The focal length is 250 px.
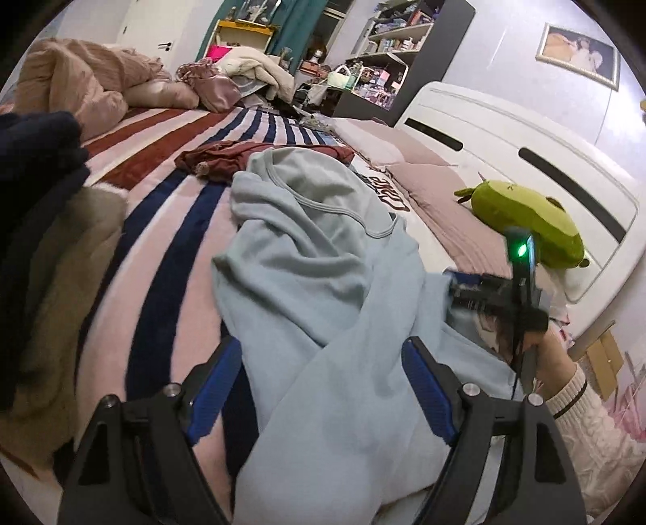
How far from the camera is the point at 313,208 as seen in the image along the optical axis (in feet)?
1.048

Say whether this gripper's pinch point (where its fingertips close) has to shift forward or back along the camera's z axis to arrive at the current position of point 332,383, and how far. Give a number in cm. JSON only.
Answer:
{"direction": "forward", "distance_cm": 4.0}

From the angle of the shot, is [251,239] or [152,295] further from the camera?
[251,239]

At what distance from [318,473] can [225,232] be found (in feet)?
0.837

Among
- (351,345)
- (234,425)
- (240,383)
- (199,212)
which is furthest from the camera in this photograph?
(199,212)

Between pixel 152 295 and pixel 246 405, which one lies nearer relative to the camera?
pixel 246 405

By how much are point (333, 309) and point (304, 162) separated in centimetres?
20.9

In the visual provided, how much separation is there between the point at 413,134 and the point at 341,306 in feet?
4.544

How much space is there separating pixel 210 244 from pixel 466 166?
1.060m

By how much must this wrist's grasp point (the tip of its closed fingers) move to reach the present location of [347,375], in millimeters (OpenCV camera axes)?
(20, 44, 49)

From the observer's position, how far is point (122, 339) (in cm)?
13.1

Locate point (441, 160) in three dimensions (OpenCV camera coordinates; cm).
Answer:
(52.3, -48.9, 91.2)

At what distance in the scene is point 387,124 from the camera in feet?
4.531

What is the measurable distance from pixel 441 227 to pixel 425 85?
1321 millimetres

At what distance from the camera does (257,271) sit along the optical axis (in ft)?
0.712

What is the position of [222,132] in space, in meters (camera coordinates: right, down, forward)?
(-0.289, -0.408, 0.596)

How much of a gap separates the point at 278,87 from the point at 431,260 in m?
1.750

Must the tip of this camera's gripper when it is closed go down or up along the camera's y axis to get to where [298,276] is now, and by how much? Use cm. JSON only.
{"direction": "up", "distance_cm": 3.1}

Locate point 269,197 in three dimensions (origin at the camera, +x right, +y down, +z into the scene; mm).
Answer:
(-59, -85, 264)

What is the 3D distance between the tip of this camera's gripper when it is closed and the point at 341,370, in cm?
6.6

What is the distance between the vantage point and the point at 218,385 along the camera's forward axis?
0.082 metres

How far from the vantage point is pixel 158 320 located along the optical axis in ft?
0.519

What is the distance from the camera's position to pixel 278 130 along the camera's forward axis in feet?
2.751

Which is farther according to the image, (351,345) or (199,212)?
(199,212)

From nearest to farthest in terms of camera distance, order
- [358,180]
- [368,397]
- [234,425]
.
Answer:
[234,425] → [368,397] → [358,180]

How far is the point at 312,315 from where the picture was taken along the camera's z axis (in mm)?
210

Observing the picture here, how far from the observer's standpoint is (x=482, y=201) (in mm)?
539
